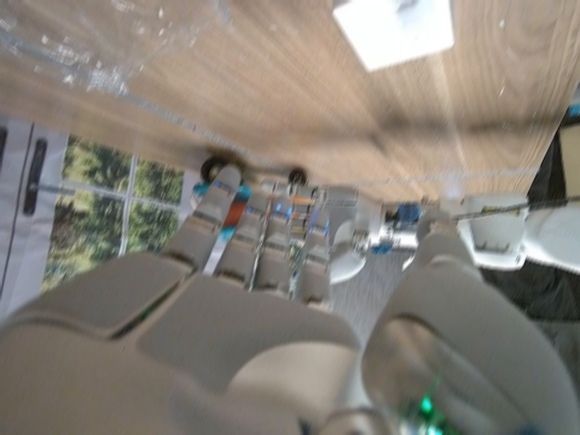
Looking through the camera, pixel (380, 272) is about 193.8 cm away.
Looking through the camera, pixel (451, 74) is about 25.1 cm away.
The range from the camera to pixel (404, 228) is 32.9 cm.
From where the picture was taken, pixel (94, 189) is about 57.1 cm away.
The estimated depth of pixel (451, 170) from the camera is 49.9 cm.
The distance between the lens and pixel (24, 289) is 48.7 cm.
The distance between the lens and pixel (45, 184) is 51.7 cm.
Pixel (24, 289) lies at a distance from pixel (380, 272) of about 185.0 cm.
